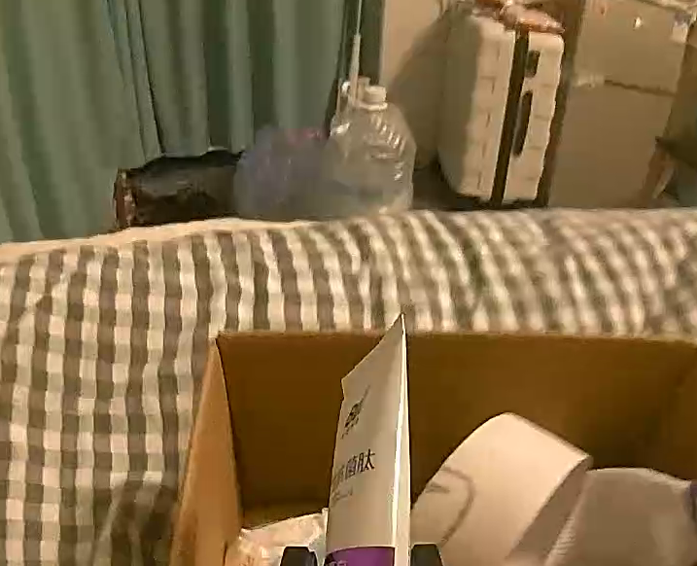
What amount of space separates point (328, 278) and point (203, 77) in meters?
1.971

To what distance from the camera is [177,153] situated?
7.272ft

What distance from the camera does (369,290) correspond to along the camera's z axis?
1.199 ft

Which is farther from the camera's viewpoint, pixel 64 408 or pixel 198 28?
pixel 198 28

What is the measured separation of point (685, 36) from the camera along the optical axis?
5.471 feet

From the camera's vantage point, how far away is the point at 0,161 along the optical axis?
1158 millimetres

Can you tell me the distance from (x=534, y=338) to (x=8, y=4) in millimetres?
1412

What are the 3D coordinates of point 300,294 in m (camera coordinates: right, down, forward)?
(-0.028, 0.006, 0.348)

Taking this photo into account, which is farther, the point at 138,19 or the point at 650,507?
the point at 138,19

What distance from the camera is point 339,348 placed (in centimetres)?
23.1

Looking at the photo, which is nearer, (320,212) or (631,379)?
(631,379)

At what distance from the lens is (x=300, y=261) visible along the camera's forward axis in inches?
14.57

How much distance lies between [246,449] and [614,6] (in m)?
1.877

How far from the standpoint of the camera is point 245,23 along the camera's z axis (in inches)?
78.76

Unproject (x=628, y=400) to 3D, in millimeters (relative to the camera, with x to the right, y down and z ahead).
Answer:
(132, 50, 255)

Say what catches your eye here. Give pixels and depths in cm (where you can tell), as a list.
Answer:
- white suitcase [502, 108]: 174.6 cm
- white toothpaste tube [370, 526]: 10.4 cm
- open cardboard box [477, 361]: 23.7 cm
- water jug [370, 147]

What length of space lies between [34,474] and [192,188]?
1811mm

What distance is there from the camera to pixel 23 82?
1246 mm
